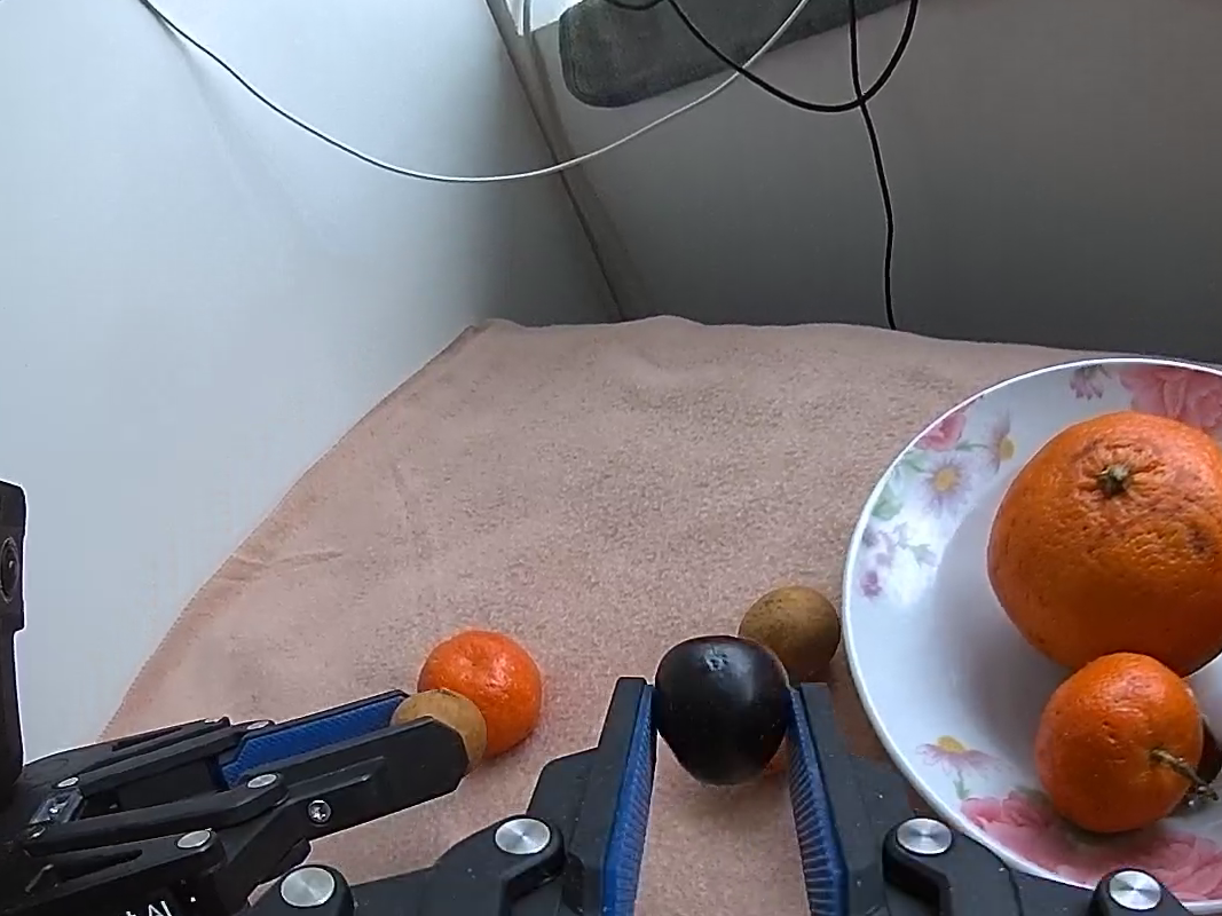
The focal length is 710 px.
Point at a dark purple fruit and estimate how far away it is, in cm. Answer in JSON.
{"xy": [720, 709], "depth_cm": 10.9}
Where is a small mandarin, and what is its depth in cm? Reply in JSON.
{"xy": [1118, 741], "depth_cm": 11.3}
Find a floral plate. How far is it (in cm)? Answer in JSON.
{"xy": [898, 535], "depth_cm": 19.7}
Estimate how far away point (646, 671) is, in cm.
22.3
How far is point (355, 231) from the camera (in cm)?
38.7
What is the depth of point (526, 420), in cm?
36.4
